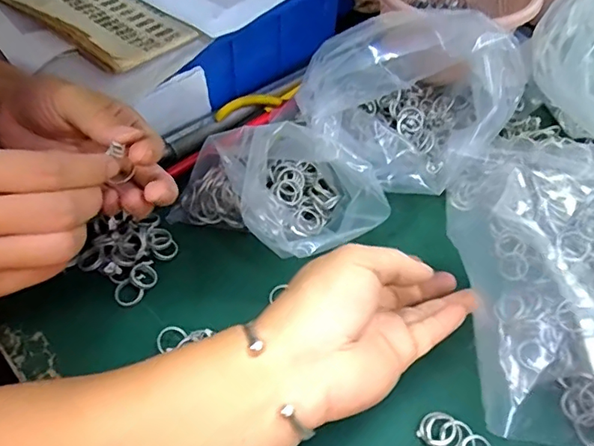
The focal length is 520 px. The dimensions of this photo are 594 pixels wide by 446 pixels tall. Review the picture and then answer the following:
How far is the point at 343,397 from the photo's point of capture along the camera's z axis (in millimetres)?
235

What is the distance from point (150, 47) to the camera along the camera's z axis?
0.373 metres

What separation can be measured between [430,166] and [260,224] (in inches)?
6.04

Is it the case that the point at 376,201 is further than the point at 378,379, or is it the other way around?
the point at 376,201

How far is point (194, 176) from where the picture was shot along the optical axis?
405 millimetres

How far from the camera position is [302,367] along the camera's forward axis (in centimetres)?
22.8

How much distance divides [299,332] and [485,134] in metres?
0.251

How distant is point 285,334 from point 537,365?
0.186 m

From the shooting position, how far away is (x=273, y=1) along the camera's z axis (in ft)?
1.371

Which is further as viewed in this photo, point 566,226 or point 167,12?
point 167,12

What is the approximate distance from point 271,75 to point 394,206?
18.4 centimetres

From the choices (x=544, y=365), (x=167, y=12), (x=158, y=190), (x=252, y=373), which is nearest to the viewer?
(x=252, y=373)

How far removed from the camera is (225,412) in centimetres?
22.2

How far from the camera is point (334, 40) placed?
0.393m

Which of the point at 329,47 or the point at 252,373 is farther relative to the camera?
the point at 329,47

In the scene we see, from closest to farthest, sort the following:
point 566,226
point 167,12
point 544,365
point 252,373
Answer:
1. point 252,373
2. point 544,365
3. point 566,226
4. point 167,12

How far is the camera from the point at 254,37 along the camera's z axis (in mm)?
451

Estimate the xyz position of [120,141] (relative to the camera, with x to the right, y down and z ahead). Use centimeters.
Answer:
(-9.3, -4.3, 27.6)

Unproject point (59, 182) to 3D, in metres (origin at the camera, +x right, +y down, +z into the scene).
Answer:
(-0.108, -0.018, 0.237)

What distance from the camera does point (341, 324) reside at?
0.777ft

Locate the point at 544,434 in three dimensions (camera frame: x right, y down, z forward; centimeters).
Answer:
(15.1, 12.9, 31.9)

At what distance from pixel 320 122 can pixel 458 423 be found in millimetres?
222

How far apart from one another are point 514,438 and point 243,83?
0.356m
